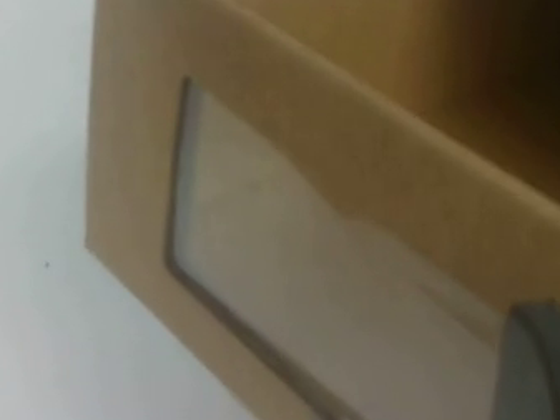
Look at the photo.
How far away from the viewer does the spot at pixel (422, 12) sit? -> approx. 43.7 cm
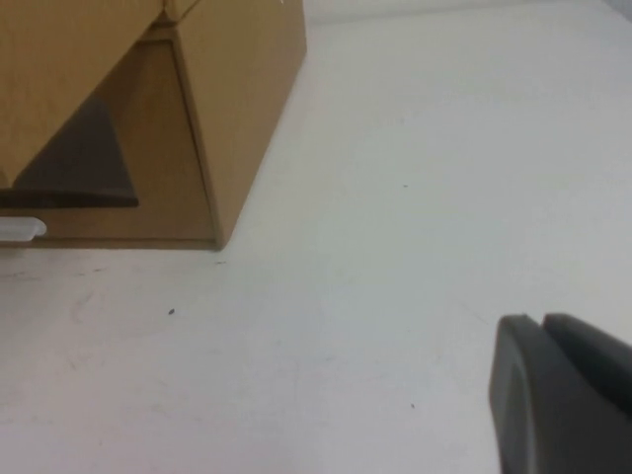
How far away from the viewer does the spot at pixel (204, 424) sit? -> approx. 28.1 cm
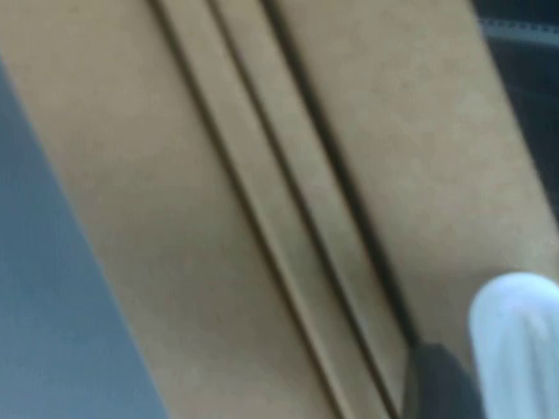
How far away from the viewer does the spot at pixel (220, 269) sit? -> approx. 12.0 cm
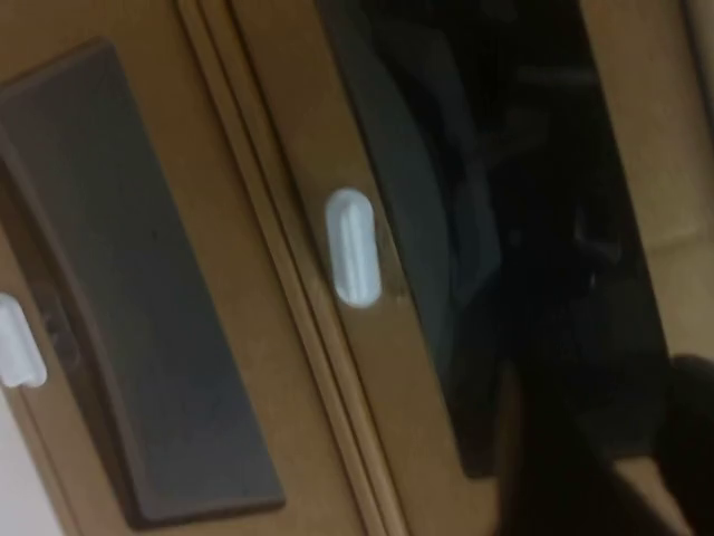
How far away from the viewer does the spot at pixel (234, 222) sit? -> approx. 23.3 cm
